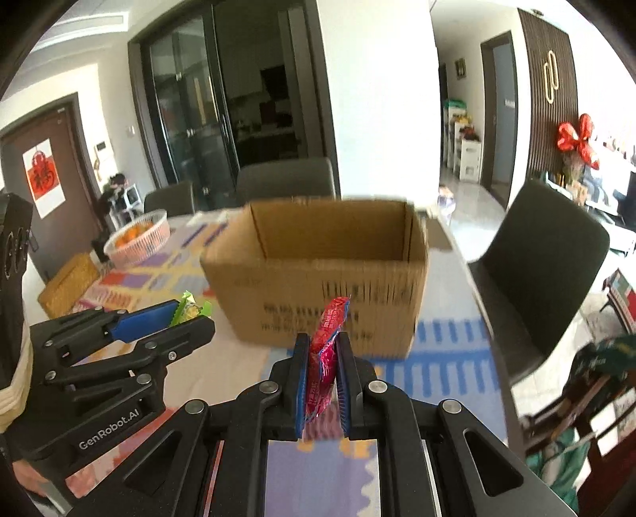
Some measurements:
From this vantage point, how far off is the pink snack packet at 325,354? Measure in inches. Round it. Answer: 4 in.
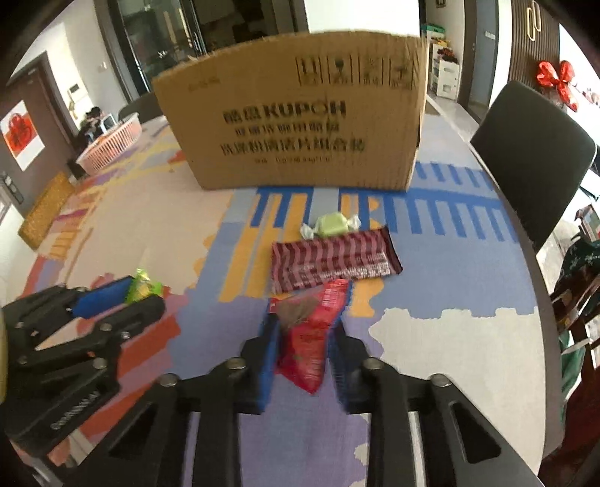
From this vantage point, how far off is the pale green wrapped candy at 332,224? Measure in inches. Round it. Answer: 7 in.
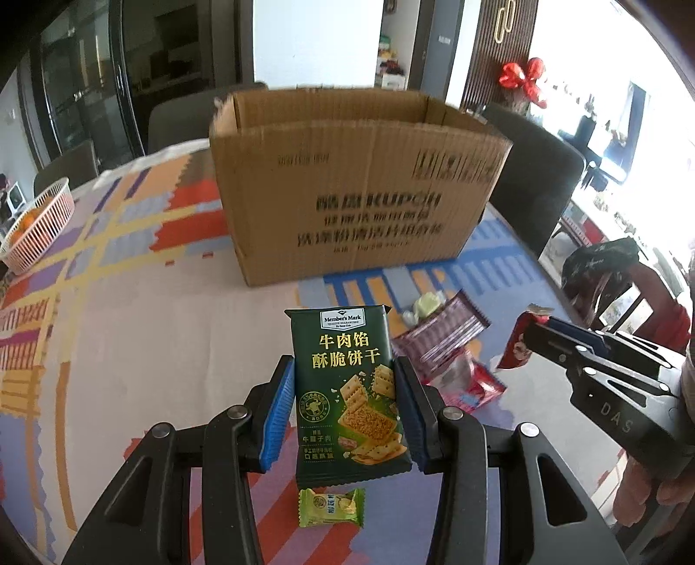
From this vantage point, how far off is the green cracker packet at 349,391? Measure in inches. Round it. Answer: 4 in.
